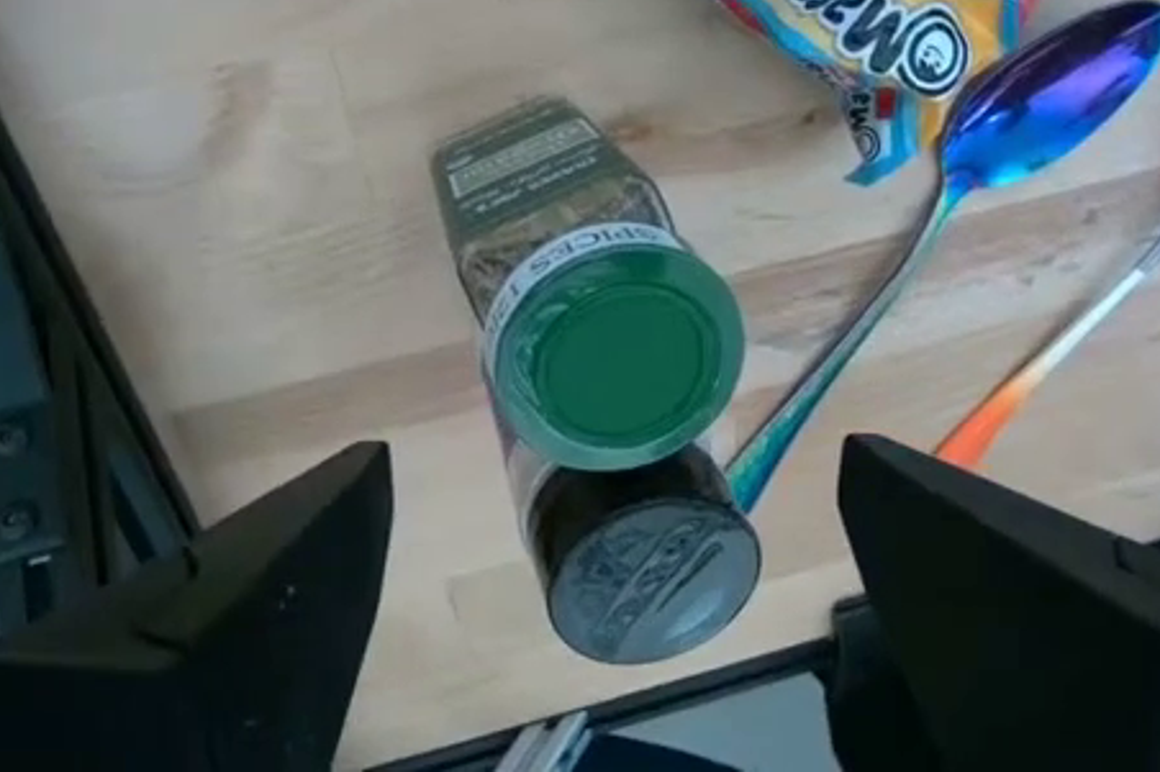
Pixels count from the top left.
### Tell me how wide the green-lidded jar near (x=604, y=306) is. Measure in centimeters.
3.7

